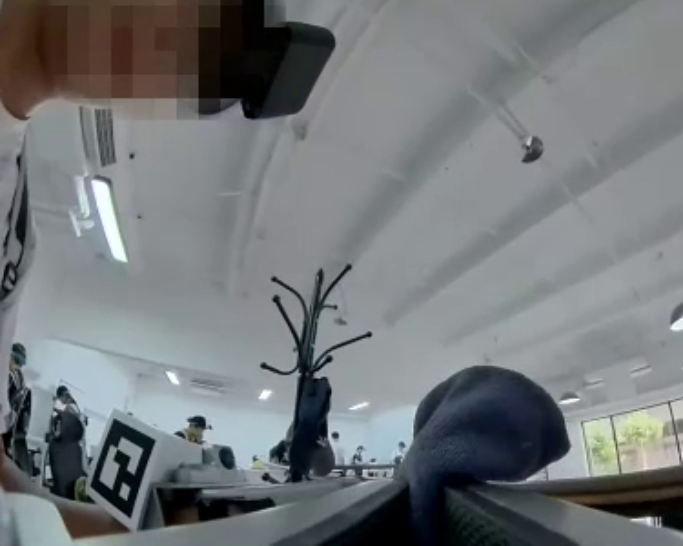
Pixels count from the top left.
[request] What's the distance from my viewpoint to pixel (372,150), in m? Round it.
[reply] Looks like 3.17 meters.
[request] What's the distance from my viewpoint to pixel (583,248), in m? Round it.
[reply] Looks like 3.34 meters.
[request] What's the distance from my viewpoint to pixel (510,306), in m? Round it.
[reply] Looks like 4.53 meters.
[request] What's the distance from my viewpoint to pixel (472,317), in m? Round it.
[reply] Looks like 4.99 meters.
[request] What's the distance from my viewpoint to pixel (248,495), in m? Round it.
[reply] Looks like 0.14 meters.
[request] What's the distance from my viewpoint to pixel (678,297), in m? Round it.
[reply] Looks like 2.86 meters.
